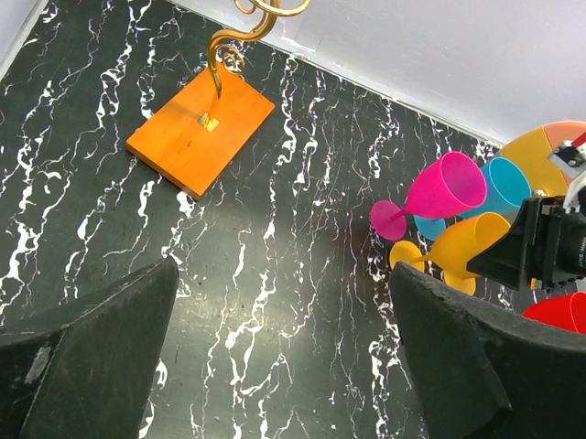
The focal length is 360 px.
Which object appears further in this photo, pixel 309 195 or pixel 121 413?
pixel 309 195

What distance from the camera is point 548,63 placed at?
66.5 centimetres

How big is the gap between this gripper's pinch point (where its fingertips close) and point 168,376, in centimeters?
33.6

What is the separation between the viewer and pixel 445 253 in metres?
0.477

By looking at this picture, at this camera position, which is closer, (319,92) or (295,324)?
(295,324)

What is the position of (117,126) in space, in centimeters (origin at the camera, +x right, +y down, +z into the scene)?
(-23.2, -13.1, 48.9)

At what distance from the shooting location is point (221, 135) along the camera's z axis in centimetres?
52.5

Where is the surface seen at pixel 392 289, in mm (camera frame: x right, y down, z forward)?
(43, 27, 144)

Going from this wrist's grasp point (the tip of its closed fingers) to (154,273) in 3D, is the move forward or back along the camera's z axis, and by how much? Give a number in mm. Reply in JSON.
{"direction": "back", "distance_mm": 23}

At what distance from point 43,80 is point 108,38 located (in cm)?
11.9

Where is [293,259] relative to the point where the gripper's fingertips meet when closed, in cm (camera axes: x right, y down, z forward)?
(1.2, 3.6, 37.7)

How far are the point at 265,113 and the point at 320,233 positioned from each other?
0.210 m

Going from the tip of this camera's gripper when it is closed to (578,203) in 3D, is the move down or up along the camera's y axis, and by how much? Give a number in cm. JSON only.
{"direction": "up", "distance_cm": 3.8}

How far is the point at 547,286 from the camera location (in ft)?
1.190

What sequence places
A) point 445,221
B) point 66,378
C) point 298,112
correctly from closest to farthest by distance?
point 66,378 → point 298,112 → point 445,221

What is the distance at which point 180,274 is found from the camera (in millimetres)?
456

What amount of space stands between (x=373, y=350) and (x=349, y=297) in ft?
0.275

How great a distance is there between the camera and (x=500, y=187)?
556 mm

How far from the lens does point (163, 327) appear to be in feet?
0.440

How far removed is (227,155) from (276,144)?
0.328ft

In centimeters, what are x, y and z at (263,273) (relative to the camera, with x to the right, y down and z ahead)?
(-3.2, 7.2, 50.0)

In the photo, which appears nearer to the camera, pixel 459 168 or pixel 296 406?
pixel 296 406

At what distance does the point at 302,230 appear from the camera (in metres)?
0.549

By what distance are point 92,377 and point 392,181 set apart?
634 mm

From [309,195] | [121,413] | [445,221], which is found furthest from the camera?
[445,221]

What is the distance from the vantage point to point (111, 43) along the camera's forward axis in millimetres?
529

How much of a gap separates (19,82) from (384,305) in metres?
0.596
